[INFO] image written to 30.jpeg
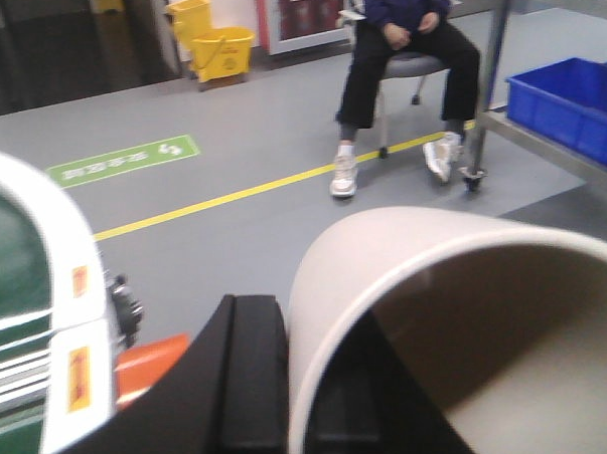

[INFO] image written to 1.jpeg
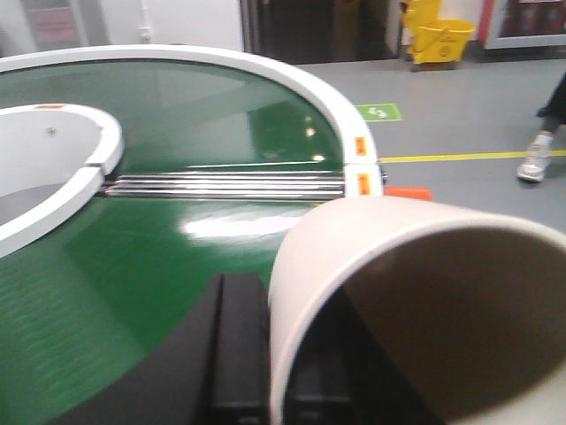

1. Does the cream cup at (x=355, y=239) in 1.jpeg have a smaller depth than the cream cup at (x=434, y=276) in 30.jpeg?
yep
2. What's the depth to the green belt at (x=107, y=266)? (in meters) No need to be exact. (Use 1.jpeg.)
0.7 meters
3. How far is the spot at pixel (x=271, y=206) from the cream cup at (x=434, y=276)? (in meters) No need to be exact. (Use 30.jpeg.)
2.1 meters
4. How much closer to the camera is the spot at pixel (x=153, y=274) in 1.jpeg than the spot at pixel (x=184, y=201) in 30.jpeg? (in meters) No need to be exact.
1.7 meters
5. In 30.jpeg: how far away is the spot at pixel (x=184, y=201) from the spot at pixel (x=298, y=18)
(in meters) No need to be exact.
2.0 meters
